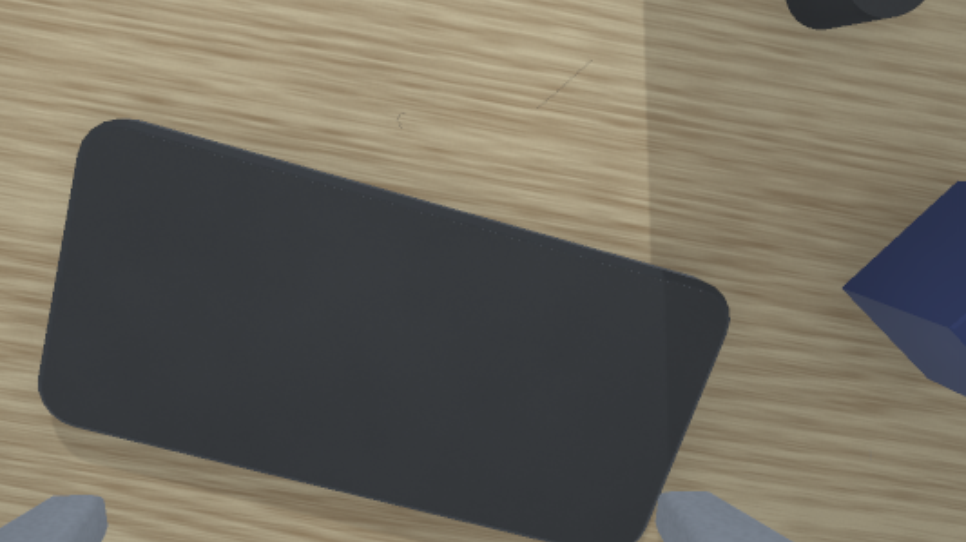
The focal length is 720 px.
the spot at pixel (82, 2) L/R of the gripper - Left.
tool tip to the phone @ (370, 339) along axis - 7 cm.
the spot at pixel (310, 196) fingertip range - 8 cm.
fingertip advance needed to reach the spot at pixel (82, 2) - 8 cm.
